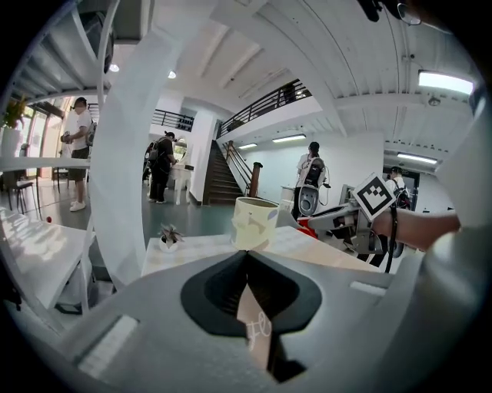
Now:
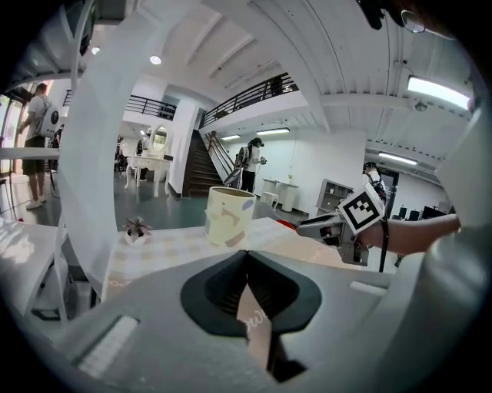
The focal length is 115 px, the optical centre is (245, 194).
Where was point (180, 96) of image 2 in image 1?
[196, 108]
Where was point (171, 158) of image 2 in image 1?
[192, 168]
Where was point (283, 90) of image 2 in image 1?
[296, 97]
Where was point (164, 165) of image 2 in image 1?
[186, 174]
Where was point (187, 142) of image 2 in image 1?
[206, 152]
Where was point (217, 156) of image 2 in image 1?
[235, 164]
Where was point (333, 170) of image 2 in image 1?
[352, 175]
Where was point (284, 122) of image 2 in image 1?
[300, 128]
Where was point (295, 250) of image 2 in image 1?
[316, 258]
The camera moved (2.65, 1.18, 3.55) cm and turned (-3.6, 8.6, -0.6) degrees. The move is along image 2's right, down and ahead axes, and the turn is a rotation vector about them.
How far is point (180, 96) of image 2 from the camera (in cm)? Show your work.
Match in image 1: (196, 108)
Lens distortion: too large to triangulate
Depth ≈ 397.2 cm
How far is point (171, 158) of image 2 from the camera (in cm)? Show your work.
Match in image 1: (192, 168)
Lens distortion: too large to triangulate
Depth ≈ 217.4 cm
